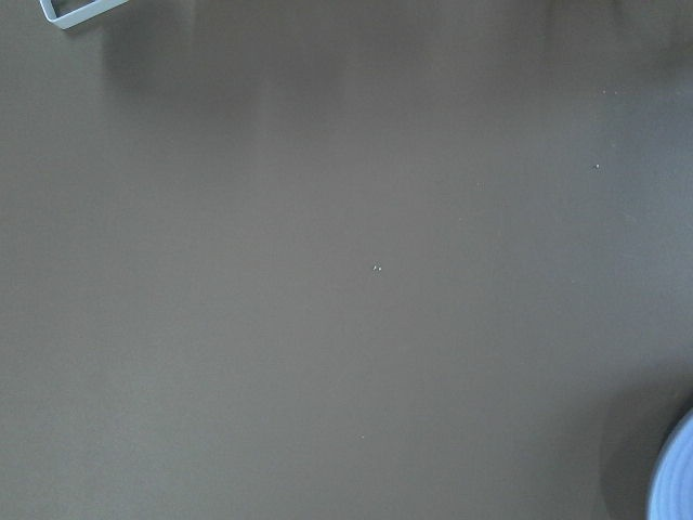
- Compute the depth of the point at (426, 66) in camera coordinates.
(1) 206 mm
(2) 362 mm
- (2)
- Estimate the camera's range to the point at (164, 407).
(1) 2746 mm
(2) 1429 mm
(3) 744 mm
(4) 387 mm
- (4)
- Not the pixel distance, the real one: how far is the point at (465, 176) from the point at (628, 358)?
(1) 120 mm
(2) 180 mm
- (2)
